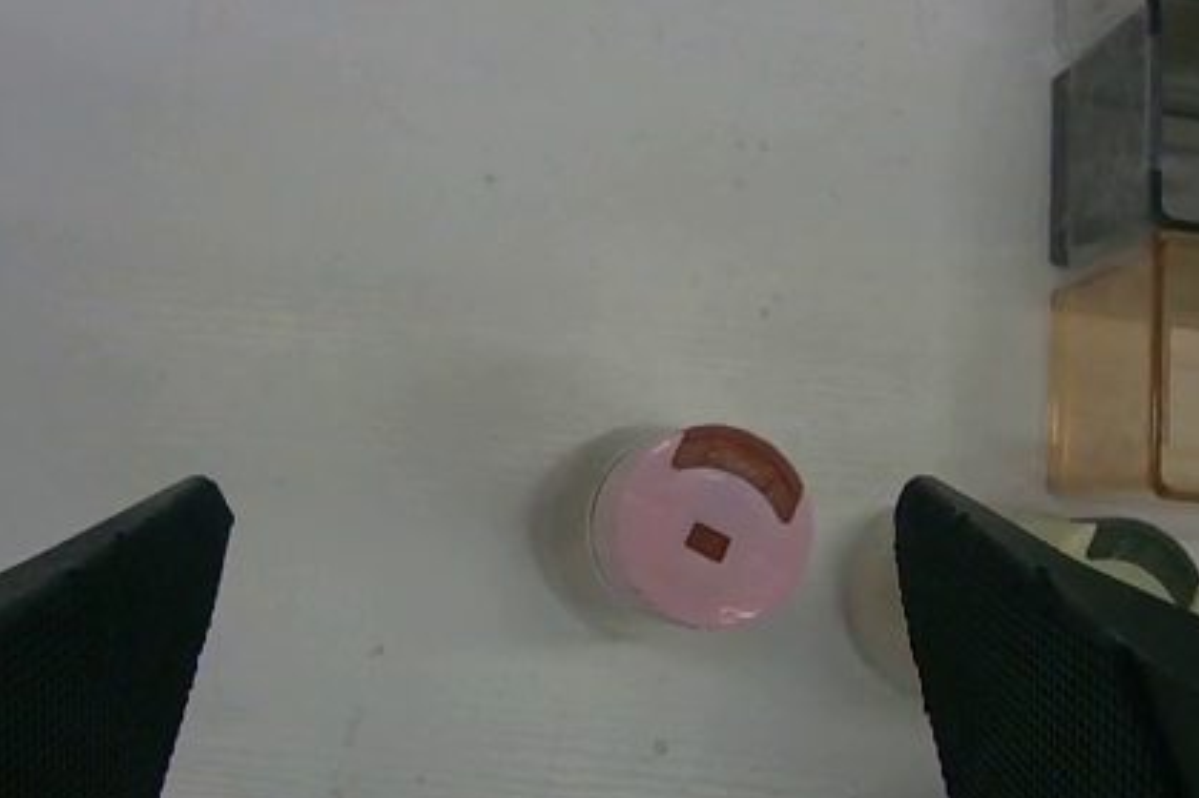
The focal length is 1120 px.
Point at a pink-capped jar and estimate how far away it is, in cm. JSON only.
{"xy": [682, 521], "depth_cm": 25.3}
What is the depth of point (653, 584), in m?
0.250
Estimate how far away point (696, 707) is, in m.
0.351
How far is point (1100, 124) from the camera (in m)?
0.371
